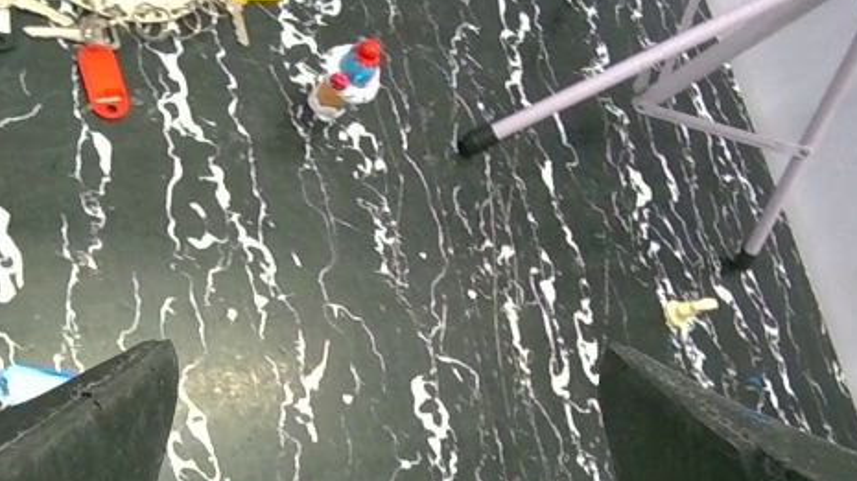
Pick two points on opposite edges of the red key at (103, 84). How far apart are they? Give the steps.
Physical span: about 4.7 cm
Endpoints: (91, 45), (115, 119)
Span in pixels = sqrt((115 - 91)^2 + (119 - 45)^2) = 78 px
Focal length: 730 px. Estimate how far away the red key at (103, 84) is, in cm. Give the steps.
Distance from the camera = focal length * physical span / span in pixels = 730 * 4.7 / 78 = 44.0 cm
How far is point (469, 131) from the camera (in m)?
0.578
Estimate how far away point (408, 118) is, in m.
0.562
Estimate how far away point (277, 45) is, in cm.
51.6
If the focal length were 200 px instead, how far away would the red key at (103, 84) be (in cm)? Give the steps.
Distance from the camera = focal length * physical span / span in pixels = 200 * 4.7 / 78 = 12.1 cm
